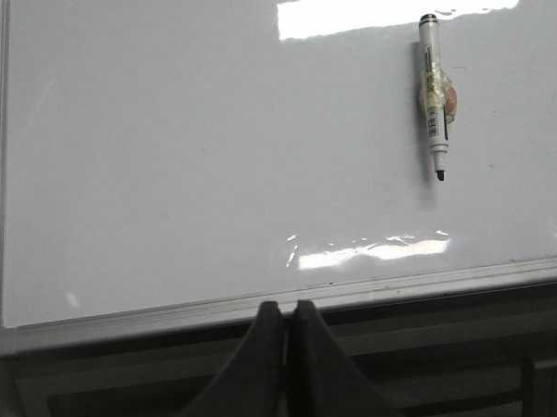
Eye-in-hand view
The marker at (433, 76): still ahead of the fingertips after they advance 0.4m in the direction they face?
nope

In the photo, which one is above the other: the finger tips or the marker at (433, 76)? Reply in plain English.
The marker at (433, 76) appears above the finger tips in the photo.

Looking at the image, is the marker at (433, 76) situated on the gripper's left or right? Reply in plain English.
The marker at (433, 76) lies to the gripper's right.

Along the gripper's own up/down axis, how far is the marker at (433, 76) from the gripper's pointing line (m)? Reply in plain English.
Looking through the wrist camera, the vertical separation between the gripper's forward line and the marker at (433, 76) is 0.040m up.

